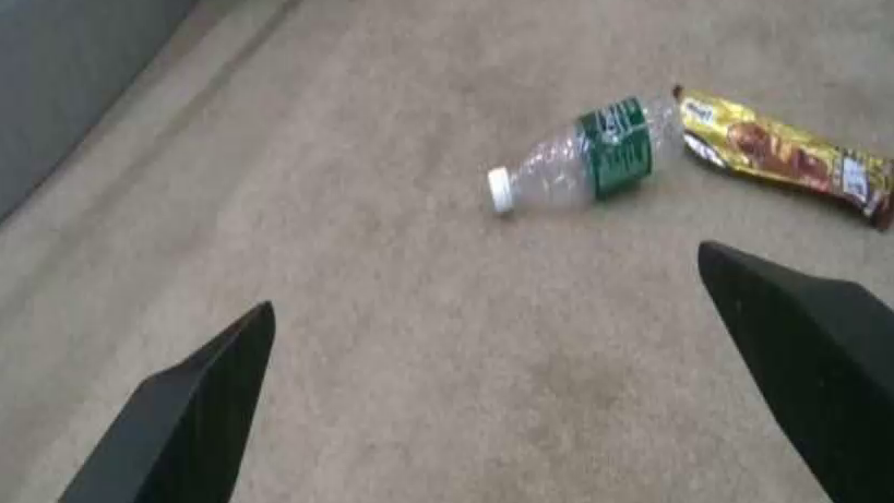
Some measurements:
The length of the bottle located at (616,144) is about 18.1 cm.
